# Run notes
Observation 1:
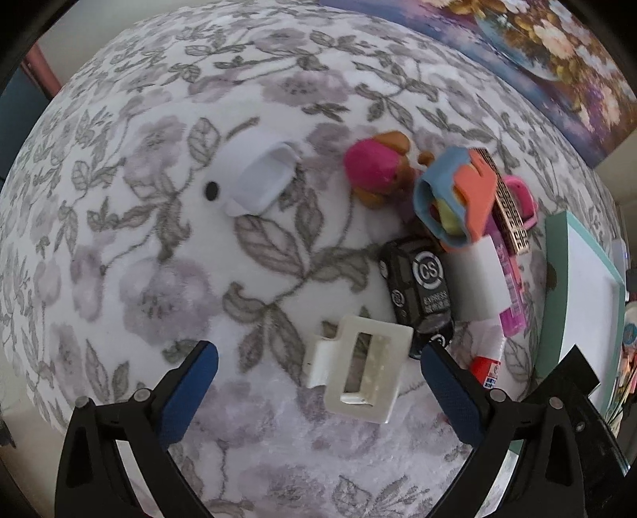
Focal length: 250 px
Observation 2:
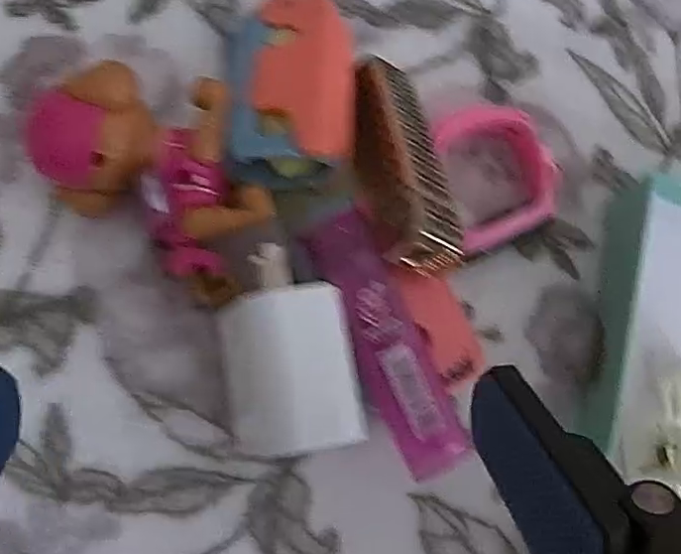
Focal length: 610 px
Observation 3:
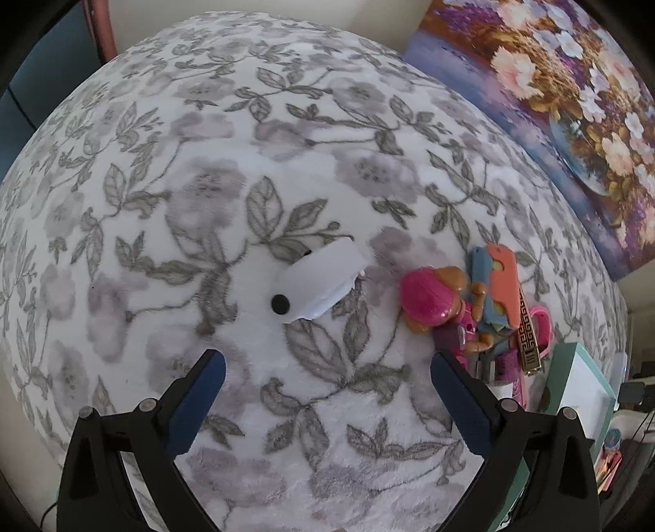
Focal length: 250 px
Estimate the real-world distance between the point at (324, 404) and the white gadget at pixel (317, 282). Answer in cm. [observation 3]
about 8.1 centimetres
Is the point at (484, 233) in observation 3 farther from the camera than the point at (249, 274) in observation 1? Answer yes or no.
yes
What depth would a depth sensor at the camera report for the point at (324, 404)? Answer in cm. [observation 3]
about 14.2 centimetres
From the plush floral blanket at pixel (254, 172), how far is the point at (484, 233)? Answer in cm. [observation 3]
about 20.4 centimetres
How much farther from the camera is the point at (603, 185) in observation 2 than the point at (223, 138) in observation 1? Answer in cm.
8.8 centimetres
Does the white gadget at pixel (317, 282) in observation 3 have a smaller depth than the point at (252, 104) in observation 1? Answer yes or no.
yes
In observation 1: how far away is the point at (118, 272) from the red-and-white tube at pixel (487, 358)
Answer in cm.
about 25.8 centimetres
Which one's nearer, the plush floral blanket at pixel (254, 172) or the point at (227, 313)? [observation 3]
the point at (227, 313)
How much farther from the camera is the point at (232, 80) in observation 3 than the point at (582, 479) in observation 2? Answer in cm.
11.2 centimetres
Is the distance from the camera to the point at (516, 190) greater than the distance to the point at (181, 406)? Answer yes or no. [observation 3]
yes
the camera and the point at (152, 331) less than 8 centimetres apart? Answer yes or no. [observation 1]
no
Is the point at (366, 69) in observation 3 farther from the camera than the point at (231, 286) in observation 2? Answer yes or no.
yes
